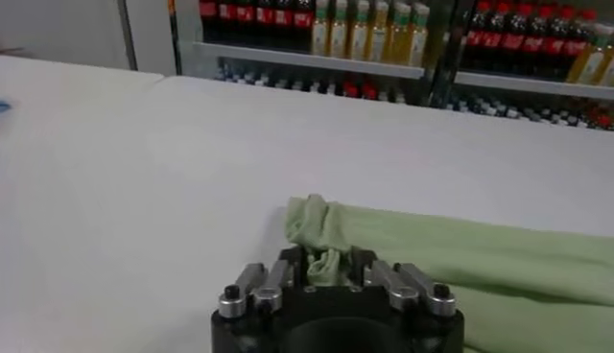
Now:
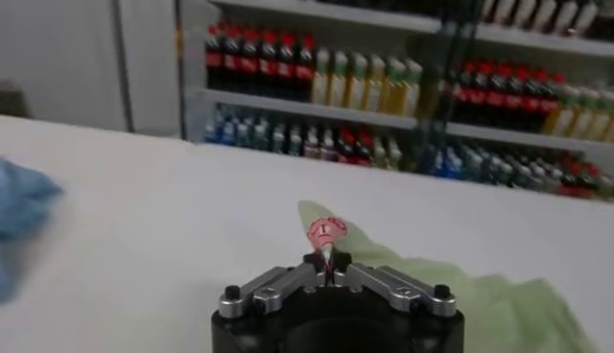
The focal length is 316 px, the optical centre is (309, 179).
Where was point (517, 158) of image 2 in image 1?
[537, 112]
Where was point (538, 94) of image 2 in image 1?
[563, 35]
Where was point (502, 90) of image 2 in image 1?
[520, 31]
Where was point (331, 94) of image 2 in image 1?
[332, 43]
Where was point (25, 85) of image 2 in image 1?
[35, 51]
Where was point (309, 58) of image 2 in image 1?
[306, 2]
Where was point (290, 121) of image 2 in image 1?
[292, 75]
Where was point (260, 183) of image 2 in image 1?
[225, 109]
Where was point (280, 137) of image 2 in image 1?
hidden
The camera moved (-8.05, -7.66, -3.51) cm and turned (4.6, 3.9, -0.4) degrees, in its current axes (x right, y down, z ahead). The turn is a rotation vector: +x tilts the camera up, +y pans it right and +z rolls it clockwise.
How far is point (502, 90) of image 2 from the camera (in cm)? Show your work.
Same point in image 1: (520, 31)
Lens distortion: small
With the camera's turn undone = (520, 31) rotated by (-4.6, -3.9, 0.4) degrees = (485, 67)
Shift in y = 67 - 90 = -23 px
Pixels from centre = 67 - 179 = -112 px
Depth = (focal length * move down - pixels from centre * move ahead) / shift = (316 * (-7.66) - (-112) * (-3.51)) / (-23) = (-2420.56 - 393.12) / (-23) = -2813.68 / (-23) = 122.3 cm
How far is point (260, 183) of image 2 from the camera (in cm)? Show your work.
Same point in image 1: (225, 109)
Lens distortion: small
With the camera's turn undone = (225, 109) rotated by (-4.6, -3.9, 0.4) degrees = (203, 133)
Shift in x = 203 - 260 = -57 px
Pixels from centre = 203 - 309 = -106 px
Depth = (focal length * move right - pixels from centre * move ahead) / shift = (316 * (-8.05) - (-106) * (-3.51)) / (-57) = (-2543.8 - 372.06) / (-57) = -2915.86 / (-57) = 51.2 cm
